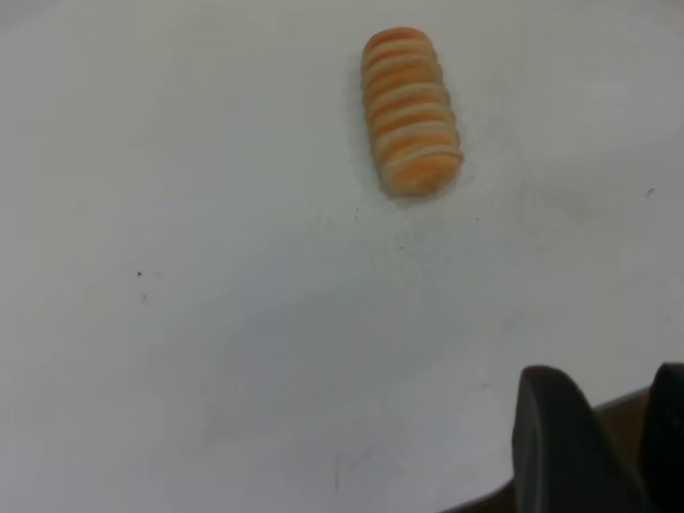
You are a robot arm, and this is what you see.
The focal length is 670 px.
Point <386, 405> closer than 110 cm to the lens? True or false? True.
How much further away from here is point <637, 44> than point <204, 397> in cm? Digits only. 9.0
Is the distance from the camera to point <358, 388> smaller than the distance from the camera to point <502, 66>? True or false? True.
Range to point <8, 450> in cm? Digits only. 45.3
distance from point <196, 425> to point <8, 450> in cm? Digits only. 12.7
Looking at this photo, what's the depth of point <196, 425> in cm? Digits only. 44.4
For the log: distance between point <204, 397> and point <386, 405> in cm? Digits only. 12.2
